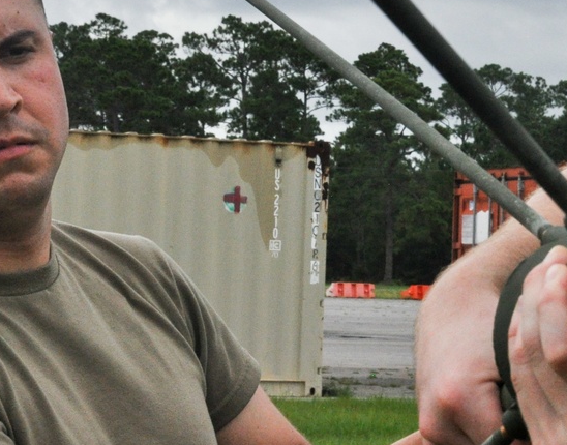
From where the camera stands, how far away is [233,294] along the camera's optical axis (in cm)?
1262

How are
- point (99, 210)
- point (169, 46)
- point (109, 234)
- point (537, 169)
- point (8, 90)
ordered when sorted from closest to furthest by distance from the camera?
point (537, 169), point (8, 90), point (109, 234), point (99, 210), point (169, 46)

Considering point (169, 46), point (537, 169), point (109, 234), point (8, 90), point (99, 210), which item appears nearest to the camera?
point (537, 169)

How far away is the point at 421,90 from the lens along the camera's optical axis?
8.90 ft

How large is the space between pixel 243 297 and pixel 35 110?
1039cm

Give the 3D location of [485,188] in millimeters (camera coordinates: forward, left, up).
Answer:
(1045, -176, 29)

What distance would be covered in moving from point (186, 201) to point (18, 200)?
10430 mm

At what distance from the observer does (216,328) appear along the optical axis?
2694mm

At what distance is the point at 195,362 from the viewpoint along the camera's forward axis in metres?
2.54

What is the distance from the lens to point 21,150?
2241mm

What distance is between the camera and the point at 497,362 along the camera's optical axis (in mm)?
1177

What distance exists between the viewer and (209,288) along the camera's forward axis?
12.6m

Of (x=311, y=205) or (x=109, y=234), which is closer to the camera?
(x=109, y=234)

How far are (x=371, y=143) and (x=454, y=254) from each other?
2393 centimetres

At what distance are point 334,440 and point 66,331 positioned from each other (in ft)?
22.8

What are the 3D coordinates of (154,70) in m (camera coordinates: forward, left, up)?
(52.67, 5.69, 6.68)

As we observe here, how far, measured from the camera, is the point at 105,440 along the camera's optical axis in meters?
2.22

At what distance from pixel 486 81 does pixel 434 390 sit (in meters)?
0.52

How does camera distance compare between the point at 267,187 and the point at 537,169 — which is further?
the point at 267,187

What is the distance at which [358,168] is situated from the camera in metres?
55.4

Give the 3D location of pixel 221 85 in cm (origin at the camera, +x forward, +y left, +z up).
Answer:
(3019, 156, 346)

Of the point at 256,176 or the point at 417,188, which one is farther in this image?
the point at 417,188

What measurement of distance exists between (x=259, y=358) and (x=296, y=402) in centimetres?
70
